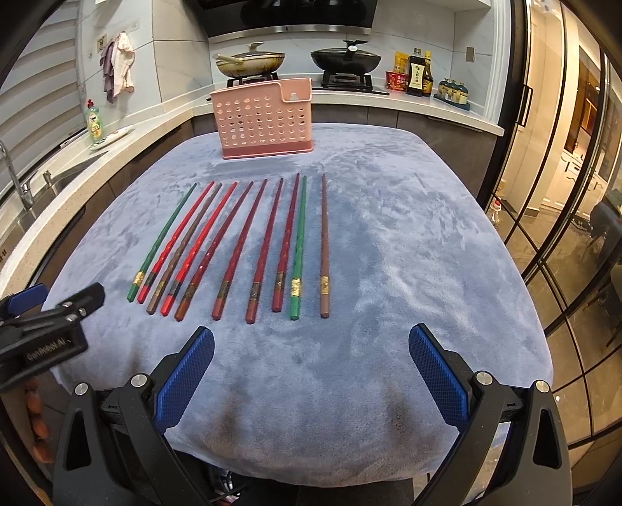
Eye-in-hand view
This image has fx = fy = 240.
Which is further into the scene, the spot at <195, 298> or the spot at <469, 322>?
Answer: The spot at <195, 298>.
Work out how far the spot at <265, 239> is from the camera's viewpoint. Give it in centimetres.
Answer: Approximately 25.6 centimetres.
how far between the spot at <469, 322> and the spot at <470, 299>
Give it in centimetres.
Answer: Approximately 2.7 centimetres.
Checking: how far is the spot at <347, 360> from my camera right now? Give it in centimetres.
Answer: Approximately 16.8 centimetres.
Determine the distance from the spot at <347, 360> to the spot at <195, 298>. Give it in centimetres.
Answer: Approximately 14.9 centimetres.
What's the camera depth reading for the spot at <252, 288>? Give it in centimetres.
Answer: Approximately 21.1 centimetres.
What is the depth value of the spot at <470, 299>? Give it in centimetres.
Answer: Approximately 19.8 centimetres.
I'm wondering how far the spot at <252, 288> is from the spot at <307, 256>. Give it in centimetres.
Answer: Approximately 6.4 centimetres.
